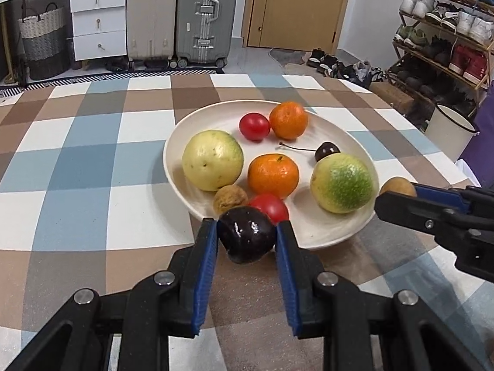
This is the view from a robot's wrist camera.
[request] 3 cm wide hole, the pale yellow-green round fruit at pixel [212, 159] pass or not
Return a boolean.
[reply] False
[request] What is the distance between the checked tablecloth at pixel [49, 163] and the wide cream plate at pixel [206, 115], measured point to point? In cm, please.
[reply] It comes to 20.7 cm.
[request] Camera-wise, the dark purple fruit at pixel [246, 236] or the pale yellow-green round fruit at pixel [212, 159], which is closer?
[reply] The dark purple fruit, by the look of it.
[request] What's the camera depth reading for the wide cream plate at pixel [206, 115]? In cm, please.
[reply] 32.9 cm.
